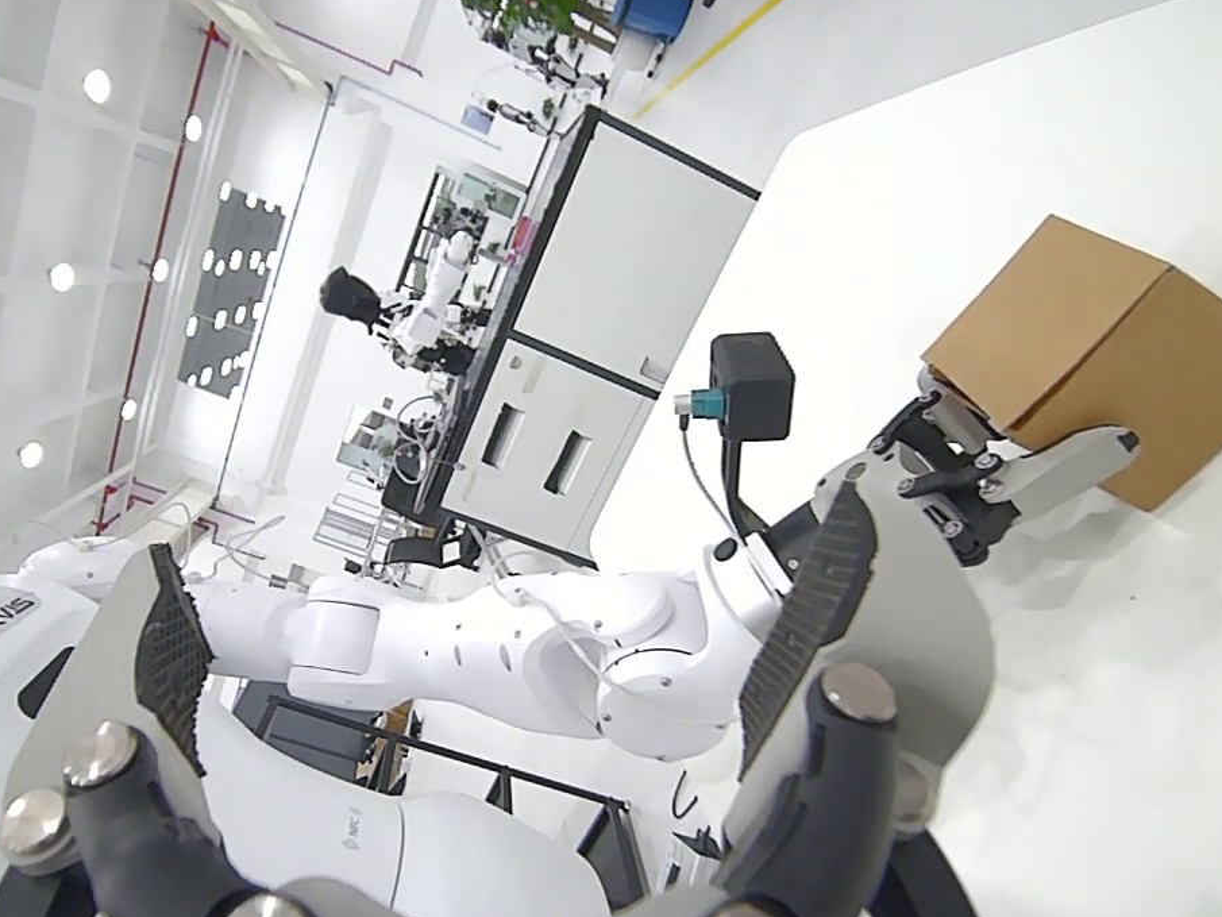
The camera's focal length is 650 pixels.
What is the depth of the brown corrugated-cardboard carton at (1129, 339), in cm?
22.4
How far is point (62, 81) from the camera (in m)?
4.061
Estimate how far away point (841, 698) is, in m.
0.076
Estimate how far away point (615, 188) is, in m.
1.029
